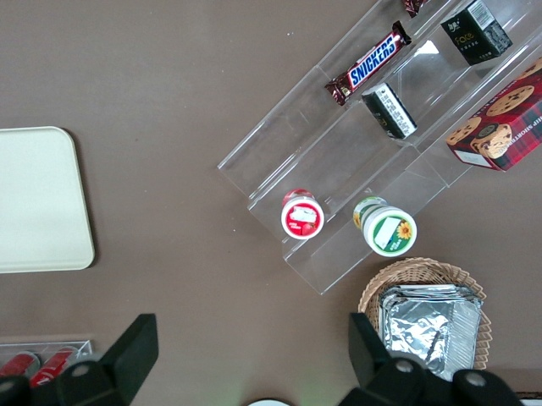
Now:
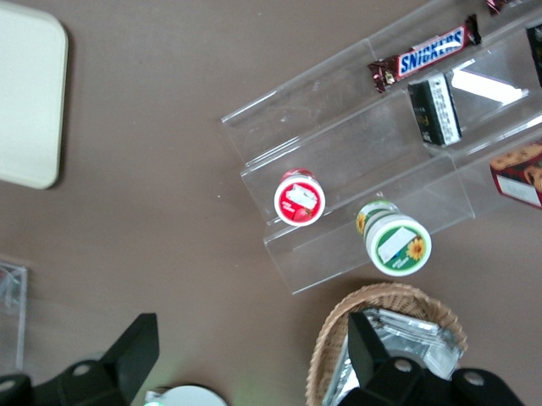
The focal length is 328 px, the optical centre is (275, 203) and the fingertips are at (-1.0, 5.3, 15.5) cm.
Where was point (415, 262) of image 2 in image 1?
[407, 241]
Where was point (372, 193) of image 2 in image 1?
[361, 191]
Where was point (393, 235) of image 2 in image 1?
[383, 225]
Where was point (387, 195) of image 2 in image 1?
[374, 190]
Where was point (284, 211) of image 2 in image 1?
[292, 230]
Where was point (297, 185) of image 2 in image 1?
[297, 206]
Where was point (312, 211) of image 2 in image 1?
[315, 224]
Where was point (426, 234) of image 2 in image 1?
[408, 217]
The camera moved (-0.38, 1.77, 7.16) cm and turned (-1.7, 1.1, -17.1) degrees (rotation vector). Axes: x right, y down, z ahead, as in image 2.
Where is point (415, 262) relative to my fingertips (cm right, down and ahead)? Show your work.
Match in image 1: (407, 241)
Lens distortion: small
Without the rotation = (407, 241) rotated by (1.7, -1.1, 17.1) degrees = (384, 267)
Disparity in x = 384 − 415 = -31 px
Pixels from centre = 384 − 275 = 109 px
Depth = (focal length × move right − pixels from centre × move ahead) ÷ disparity = (328 × (-0.38) − 109 × 7.16) ÷ (-31) = (-124.64 − 780.44) ÷ (-31) = -905.08 ÷ (-31) = 29.2 cm
Right of the camera = (x − centre x) × depth ÷ focal length = (415 − 275) × 29.2 ÷ 328 = 12.5 cm
Down from the camera = (y − centre y) × depth ÷ focal length = (262 − 203) × 29.2 ÷ 328 = 5.3 cm
From the fingertips = (right, down, depth) − fingertips = (12.5, 5.3, 29.2) − (-1.0, 5.3, 15.5) = (13.5, 0.0, 13.7) cm
Would the fingertips close on that exact spot? no
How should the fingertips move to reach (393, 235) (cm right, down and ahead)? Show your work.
Match in image 1: (383, 225)
Lens distortion: small
Without the rotation = (383, 225) rotated by (1.7, -1.1, 17.1) degrees = (366, 245)
Disparity in x = 366 − 393 = -27 px
Pixels from centre = 366 − 275 = 91 px
Depth = (focal length × move right − pixels from centre × move ahead) ÷ disparity = (328 × (-0.38) − 91 × 7.16) ÷ (-27) = (-124.64 − 651.56) ÷ (-27) = -776.2 ÷ (-27) = 28.7 cm
Right of the camera = (x − centre x) × depth ÷ focal length = (393 − 275) × 28.7 ÷ 328 = 10.3 cm
Down from the camera = (y − centre y) × depth ÷ focal length = (235 − 203) × 28.7 ÷ 328 = 2.8 cm
From the fingertips = (right, down, depth) − fingertips = (10.3, 2.8, 28.7) − (-1.0, 5.3, 15.5) = (11.3, -2.5, 13.2) cm
Would the fingertips close on that exact spot? no
